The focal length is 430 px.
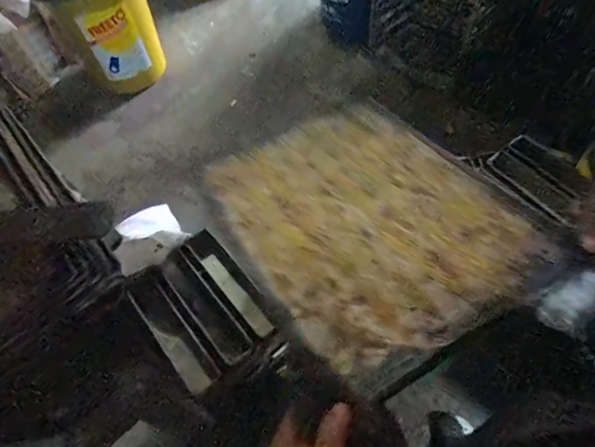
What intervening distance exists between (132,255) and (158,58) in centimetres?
136.8

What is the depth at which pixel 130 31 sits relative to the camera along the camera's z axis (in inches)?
74.21

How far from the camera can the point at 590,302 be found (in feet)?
1.497

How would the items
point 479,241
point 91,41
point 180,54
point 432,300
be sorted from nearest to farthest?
1. point 432,300
2. point 479,241
3. point 91,41
4. point 180,54

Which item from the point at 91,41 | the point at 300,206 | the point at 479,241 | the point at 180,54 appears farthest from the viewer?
the point at 180,54

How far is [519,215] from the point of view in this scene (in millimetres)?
501

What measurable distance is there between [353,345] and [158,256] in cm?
78.8

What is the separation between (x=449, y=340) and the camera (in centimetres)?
39.8

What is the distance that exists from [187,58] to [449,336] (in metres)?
2.181

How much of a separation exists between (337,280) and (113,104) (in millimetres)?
2086

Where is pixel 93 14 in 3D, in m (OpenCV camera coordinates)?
(-0.849, -0.868, 1.774)

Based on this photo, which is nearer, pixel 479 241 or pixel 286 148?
pixel 479 241

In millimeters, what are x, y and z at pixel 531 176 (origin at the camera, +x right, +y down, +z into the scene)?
(621, -124, 1131)

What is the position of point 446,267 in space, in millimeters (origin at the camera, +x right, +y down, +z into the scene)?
(165, 48, 472)

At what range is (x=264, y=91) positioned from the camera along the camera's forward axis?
2.081 meters

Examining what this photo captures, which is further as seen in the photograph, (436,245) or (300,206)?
(300,206)

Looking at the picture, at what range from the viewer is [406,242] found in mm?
509

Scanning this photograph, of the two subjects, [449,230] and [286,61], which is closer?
[449,230]

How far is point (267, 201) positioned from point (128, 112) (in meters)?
1.909

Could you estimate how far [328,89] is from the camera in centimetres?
202.8

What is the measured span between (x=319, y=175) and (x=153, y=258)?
2.042 feet

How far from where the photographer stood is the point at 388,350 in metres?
0.402

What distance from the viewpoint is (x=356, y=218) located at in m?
0.551
